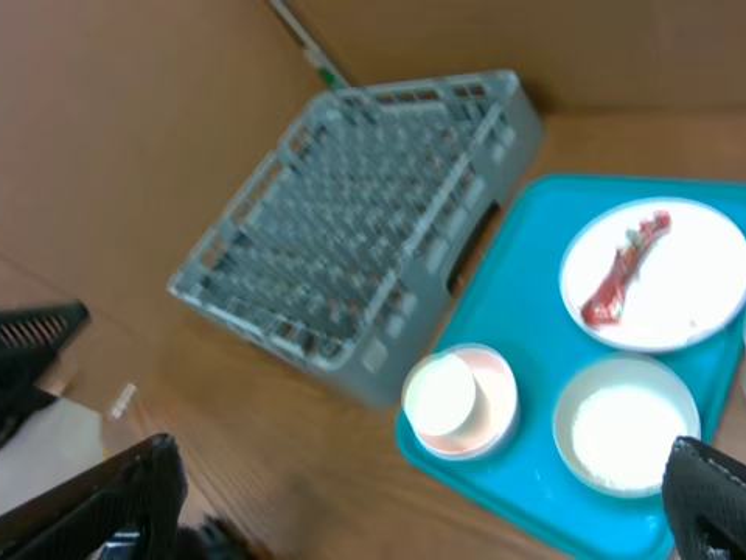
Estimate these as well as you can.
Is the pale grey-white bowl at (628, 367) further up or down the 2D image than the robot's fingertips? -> Up
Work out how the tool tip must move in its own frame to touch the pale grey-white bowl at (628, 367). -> 7.4 in to the right, 7.7 in down and 12.4 in forward
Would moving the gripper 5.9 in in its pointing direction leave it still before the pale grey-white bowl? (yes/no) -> Yes
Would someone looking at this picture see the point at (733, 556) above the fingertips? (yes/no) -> No
